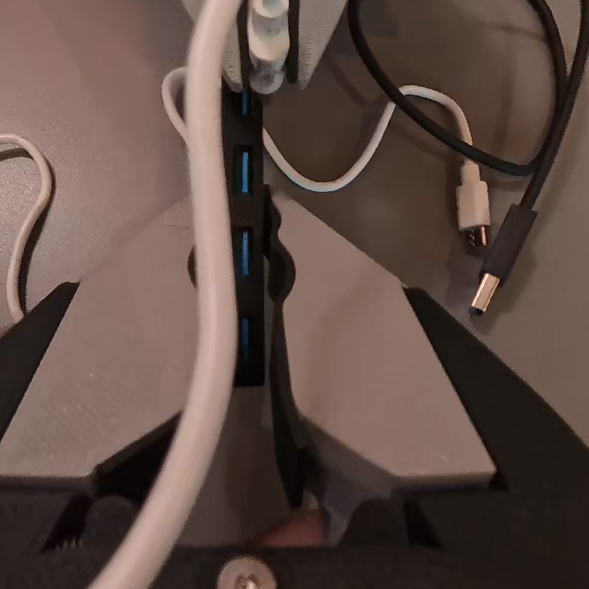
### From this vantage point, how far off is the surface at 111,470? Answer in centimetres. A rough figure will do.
7 centimetres

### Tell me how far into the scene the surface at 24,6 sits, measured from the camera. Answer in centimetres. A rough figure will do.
19 centimetres

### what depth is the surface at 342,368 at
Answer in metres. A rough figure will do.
0.08 metres

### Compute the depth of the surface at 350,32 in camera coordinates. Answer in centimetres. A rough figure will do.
20 centimetres

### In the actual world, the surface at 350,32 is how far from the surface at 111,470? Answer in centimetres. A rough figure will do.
20 centimetres

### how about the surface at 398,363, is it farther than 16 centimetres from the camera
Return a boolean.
false

